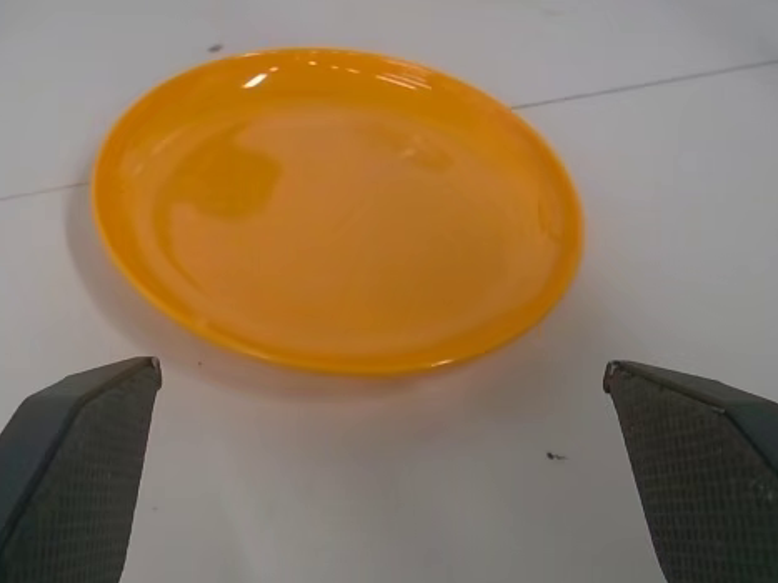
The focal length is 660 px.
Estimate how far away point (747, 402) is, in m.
0.076
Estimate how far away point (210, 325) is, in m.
0.222
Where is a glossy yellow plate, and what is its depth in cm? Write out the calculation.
Pixel: (327, 209)
Endpoints: (94, 197), (580, 225)
Apparent span = sqrt((580 - 94)**2 + (225 - 197)**2) = 487 px
Physical span ~ 19.6 cm
Distance from the camera = focal length * physical span / apparent span = 660 * 19.6 / 487 = 26.6 cm
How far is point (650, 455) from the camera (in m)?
0.090
